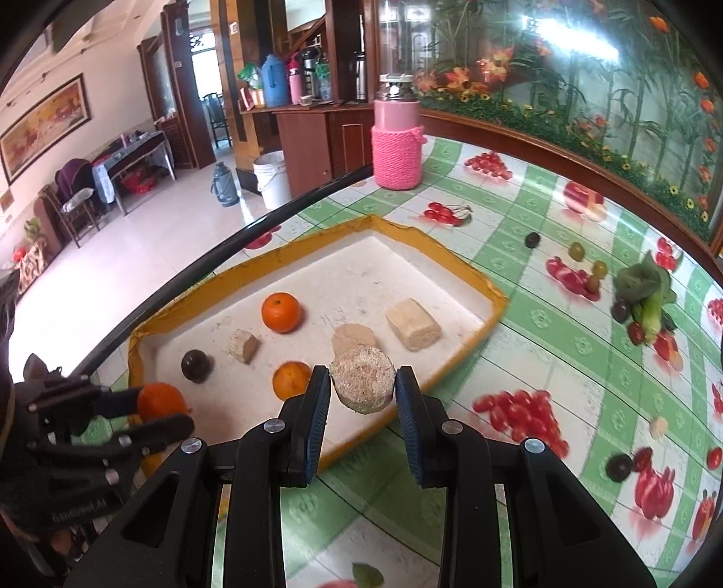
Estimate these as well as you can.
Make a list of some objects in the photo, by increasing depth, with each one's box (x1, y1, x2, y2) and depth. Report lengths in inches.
dark round fruit: [181, 349, 212, 384], 7.8 in
beige food chunk: [332, 323, 378, 356], 8.0 in
beige food chunk: [386, 298, 442, 351], 8.0 in
beige food chunk: [228, 329, 260, 364], 8.2 in
dark round fruit: [525, 232, 540, 249], 11.9 in
pink bottle: [371, 74, 426, 190], 13.5 in
pink bottle: [288, 53, 303, 104], 45.7 in
blue thermos: [262, 53, 291, 107], 48.5 in
white bucket: [254, 151, 292, 211], 64.0 in
blue thermos: [211, 161, 239, 207], 72.5 in

